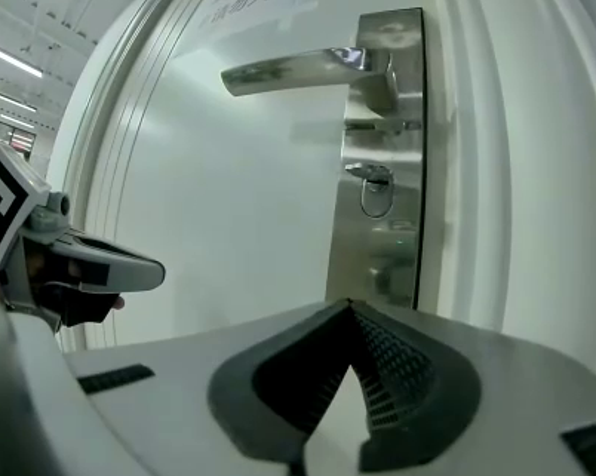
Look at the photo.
* **the handle seen at <297, 68> depth (from camera):** 0.127 m
* **depth at the plate seen at <386, 252>:** 0.156 m
* **the surface at <313, 202> observed depth:** 0.194 m
* **lens-to-surface at <463, 269> distance:** 0.119 m
* **d(the surface at <160, 153>, the handle seen at <297, 68>):** 0.296 m
* **the plate seen at <386, 252> distance from the surface at <447, 313>:** 0.061 m
